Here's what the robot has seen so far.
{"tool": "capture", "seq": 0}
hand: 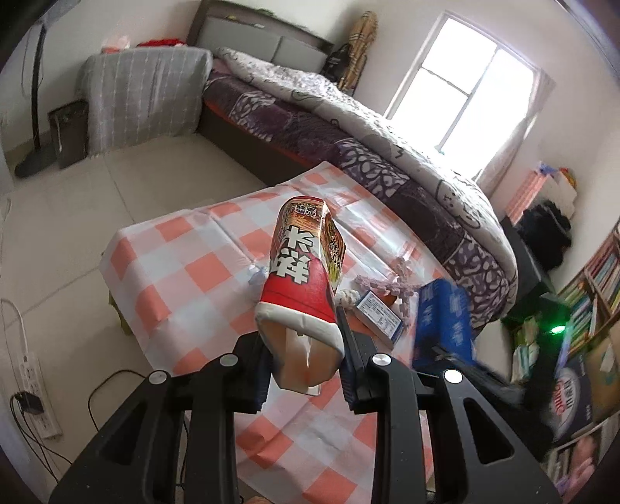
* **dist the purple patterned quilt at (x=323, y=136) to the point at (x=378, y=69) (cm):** 230.9
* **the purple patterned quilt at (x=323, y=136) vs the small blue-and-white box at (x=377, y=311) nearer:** small blue-and-white box
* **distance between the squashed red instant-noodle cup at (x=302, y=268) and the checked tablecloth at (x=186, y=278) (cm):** 28.8
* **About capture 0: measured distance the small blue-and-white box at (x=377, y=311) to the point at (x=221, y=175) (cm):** 90.2
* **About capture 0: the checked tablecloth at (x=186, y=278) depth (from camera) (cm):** 31.6
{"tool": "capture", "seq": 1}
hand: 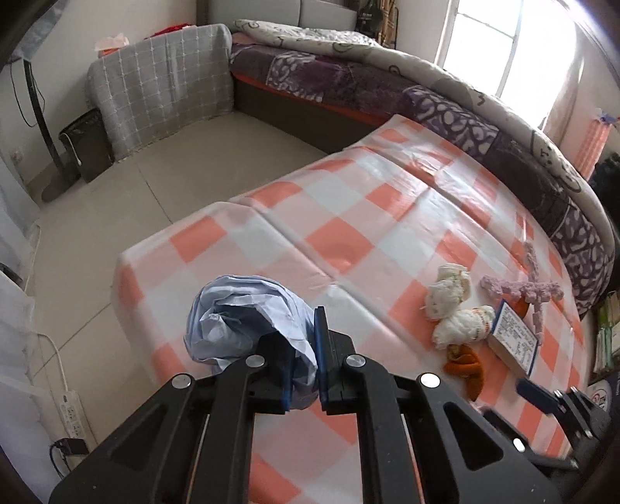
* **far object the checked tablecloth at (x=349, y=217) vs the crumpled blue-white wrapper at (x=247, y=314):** checked tablecloth
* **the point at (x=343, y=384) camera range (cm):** 6.7
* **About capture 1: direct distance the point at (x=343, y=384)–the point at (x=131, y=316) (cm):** 23.6
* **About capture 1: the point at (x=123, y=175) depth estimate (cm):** 71.8
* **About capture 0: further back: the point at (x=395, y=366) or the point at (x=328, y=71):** point at (x=328, y=71)
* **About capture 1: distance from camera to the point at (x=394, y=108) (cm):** 51.2
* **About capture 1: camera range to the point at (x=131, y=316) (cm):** 19.8
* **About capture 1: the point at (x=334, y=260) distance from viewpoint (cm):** 23.8
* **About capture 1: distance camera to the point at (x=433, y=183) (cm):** 33.8
